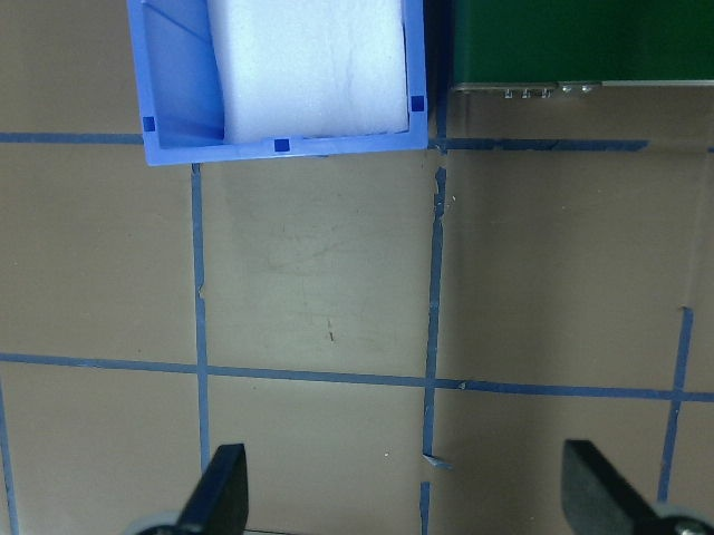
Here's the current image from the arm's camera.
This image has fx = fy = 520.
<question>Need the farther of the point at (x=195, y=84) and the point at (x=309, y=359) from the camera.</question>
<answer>the point at (x=309, y=359)</answer>
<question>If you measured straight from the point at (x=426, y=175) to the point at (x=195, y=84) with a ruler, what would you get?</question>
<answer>21.8cm</answer>
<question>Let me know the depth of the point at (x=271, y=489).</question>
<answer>56.7cm</answer>
